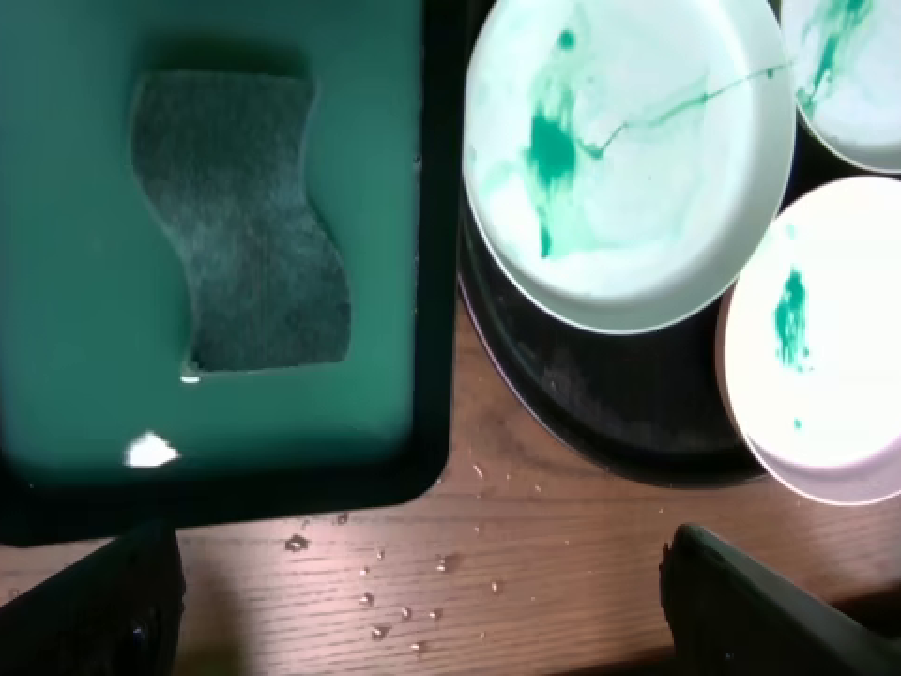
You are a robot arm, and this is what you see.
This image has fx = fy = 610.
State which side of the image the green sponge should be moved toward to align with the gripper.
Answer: right
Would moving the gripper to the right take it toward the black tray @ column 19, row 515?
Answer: no
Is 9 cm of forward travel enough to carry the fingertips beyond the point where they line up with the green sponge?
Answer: no
